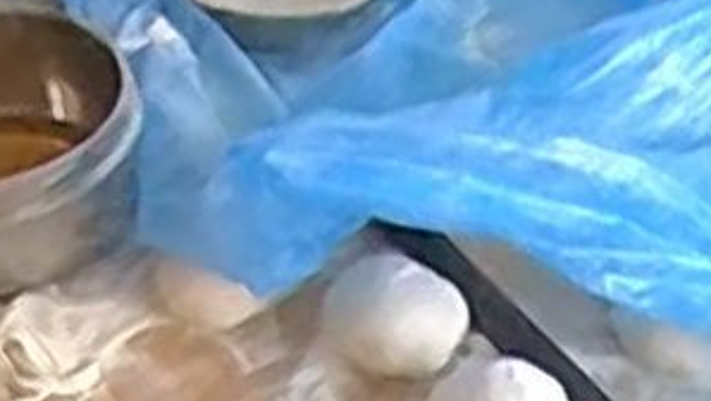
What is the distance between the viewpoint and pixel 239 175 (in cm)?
64.9

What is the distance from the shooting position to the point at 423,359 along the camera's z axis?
0.77 meters

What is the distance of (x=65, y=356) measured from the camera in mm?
773

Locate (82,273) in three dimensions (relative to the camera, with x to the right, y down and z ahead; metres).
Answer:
(-0.135, 0.036, 0.810)

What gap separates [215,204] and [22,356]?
165mm

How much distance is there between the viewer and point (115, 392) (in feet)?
2.50

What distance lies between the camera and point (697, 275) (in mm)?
705

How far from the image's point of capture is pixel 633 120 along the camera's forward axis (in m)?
0.82

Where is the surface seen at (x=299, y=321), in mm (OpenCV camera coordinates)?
(-27, 59, 803)

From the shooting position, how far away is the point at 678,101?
2.693ft

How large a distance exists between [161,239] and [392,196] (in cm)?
16.4

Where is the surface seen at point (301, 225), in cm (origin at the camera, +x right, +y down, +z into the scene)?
(-2.3, 1.1, 69.4)

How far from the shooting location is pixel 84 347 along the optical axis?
2.560 feet

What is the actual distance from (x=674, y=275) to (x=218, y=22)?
0.36m

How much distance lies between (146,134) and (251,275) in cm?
13.2

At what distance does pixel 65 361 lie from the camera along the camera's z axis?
771mm

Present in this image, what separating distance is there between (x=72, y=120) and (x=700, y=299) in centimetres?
33.7
